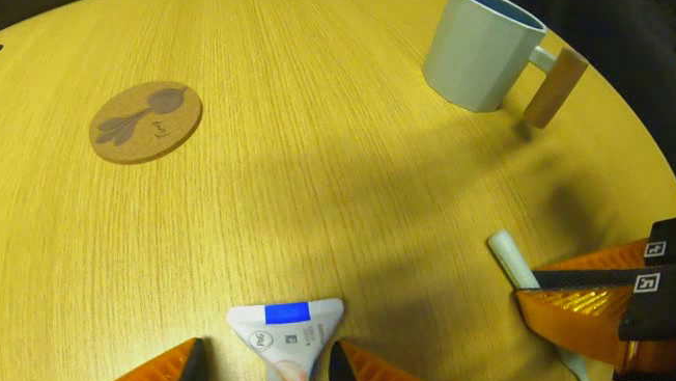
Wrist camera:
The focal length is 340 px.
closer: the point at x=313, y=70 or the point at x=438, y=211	the point at x=438, y=211
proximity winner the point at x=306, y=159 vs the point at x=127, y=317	the point at x=127, y=317
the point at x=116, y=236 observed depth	158 mm
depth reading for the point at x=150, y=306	141 mm
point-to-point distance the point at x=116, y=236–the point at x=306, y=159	128 mm
